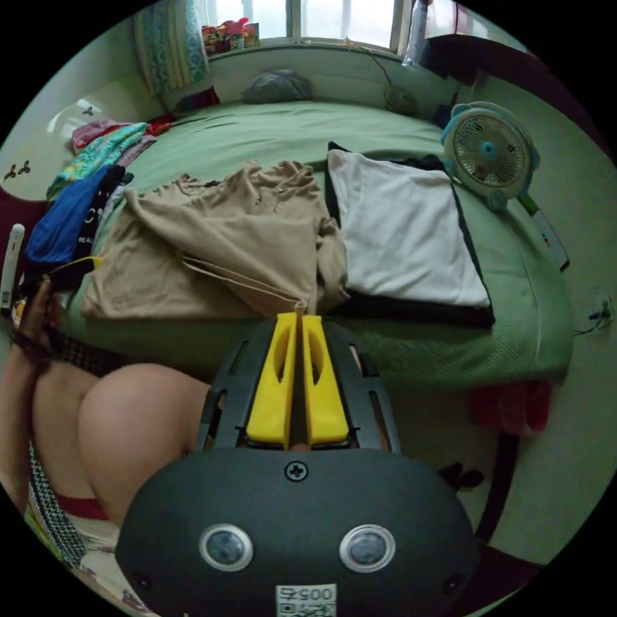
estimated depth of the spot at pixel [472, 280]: 10.1 inches.
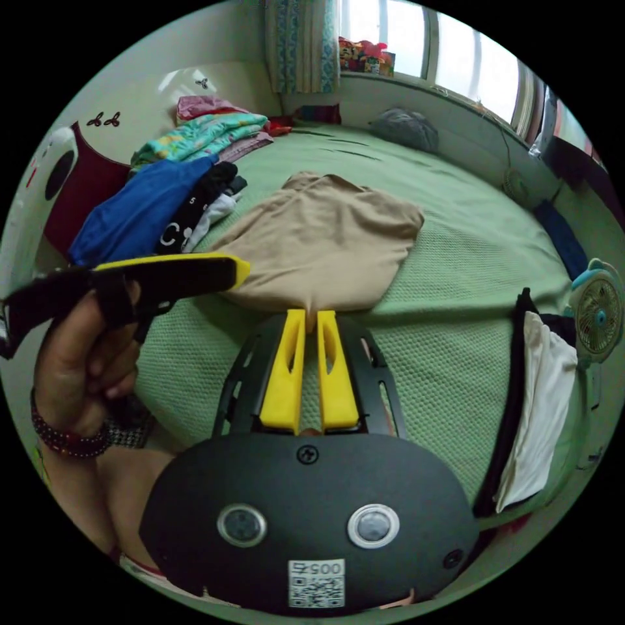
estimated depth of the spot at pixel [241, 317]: 9.3 inches.
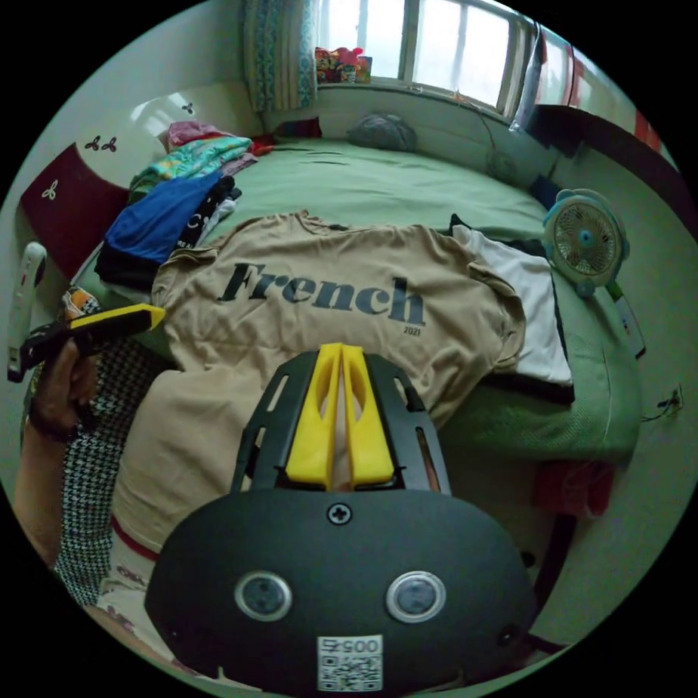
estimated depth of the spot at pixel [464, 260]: 13.6 inches.
